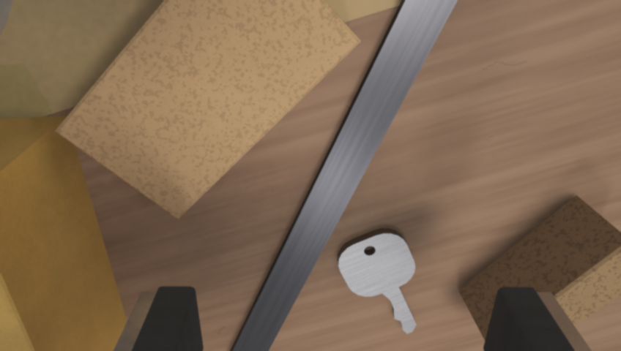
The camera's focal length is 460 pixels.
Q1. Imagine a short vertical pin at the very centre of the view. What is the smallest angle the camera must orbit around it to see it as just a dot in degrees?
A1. 28

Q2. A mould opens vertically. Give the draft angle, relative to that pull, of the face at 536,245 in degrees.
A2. 0

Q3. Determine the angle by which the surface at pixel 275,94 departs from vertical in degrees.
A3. 90

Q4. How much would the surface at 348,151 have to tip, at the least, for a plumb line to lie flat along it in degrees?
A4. 90

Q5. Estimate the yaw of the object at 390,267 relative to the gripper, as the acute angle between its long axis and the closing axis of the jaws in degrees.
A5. 65

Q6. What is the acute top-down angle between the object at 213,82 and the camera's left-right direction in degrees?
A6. 44

